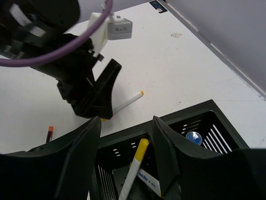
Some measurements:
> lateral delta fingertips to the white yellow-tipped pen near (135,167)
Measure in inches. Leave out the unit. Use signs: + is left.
-0.4
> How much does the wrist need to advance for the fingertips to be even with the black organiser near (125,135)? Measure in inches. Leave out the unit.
0.8
